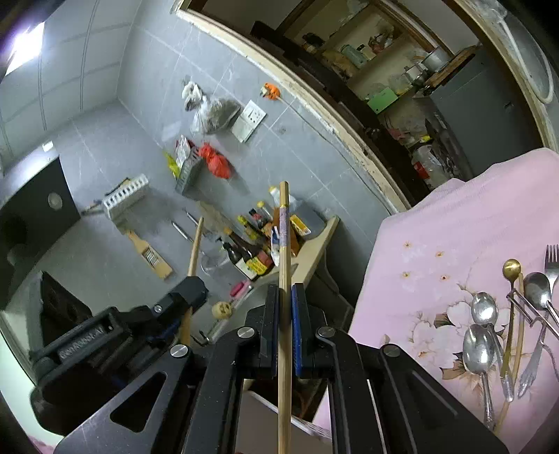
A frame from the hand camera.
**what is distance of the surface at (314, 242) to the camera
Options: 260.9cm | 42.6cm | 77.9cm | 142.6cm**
77.9cm

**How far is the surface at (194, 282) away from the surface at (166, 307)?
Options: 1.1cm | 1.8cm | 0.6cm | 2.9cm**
2.9cm

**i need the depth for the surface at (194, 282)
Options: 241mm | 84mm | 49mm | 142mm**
142mm

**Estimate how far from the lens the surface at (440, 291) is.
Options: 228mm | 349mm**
228mm

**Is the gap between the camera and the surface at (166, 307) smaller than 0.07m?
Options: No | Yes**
No

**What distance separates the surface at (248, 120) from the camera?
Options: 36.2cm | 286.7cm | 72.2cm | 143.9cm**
72.2cm

